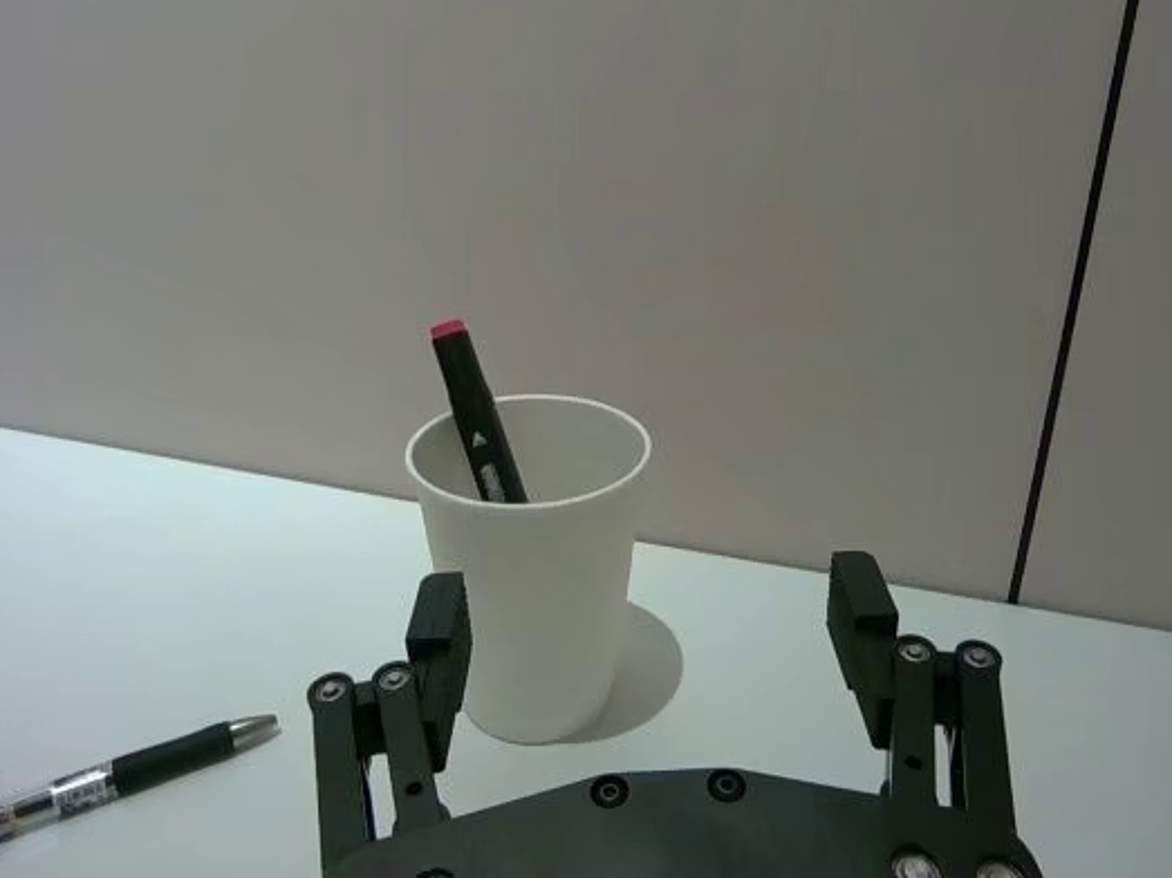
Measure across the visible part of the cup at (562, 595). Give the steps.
True size ≈ 12.7 cm
Edges: (515, 397), (591, 717)
Size in the image = sqrt((591 - 515)^2 + (717 - 397)^2) = 329 px
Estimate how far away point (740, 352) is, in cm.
41.1
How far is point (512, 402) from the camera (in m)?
0.348
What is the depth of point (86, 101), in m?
0.463
